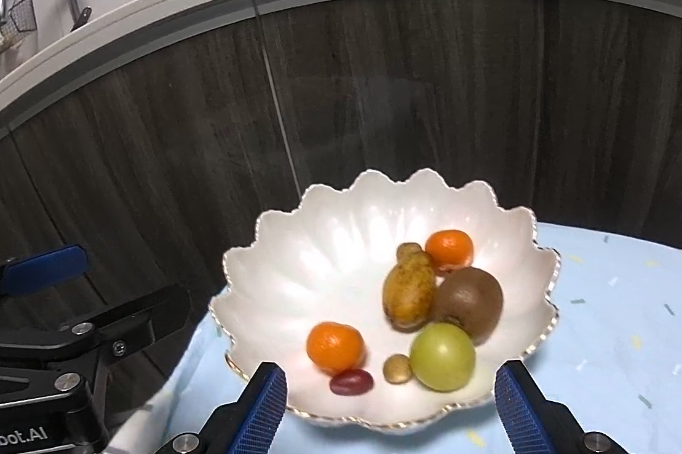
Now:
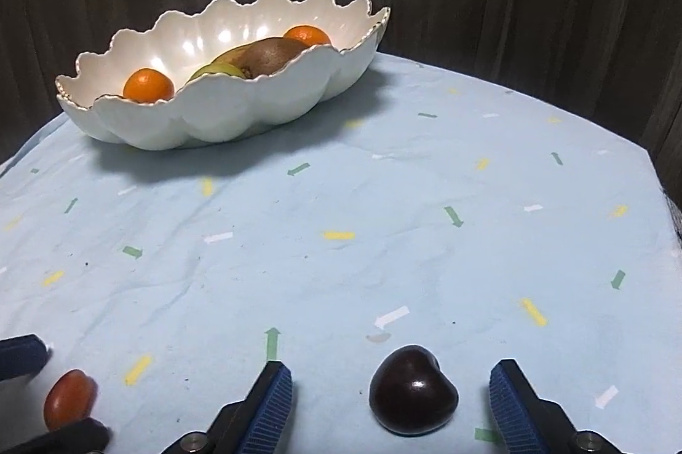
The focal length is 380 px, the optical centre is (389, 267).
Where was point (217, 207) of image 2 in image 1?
out of view
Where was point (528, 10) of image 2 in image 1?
[563, 110]
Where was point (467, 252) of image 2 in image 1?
[662, 425]
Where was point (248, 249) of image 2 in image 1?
out of view
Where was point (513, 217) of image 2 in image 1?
[672, 384]
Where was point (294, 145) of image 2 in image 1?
hidden
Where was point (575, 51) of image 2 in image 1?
[624, 158]
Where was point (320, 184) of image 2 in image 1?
hidden
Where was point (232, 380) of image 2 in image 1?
out of view
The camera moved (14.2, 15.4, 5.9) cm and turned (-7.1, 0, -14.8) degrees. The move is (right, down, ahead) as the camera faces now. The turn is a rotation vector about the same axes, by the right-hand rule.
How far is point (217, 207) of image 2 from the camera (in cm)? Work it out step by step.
Same point in image 1: out of view, so can't triangulate
Depth by eye: about 19.3 cm
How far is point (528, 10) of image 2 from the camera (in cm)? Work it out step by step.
Same point in image 1: (563, 110)
Lens distortion: too large to triangulate
Depth by eye: about 46.0 cm
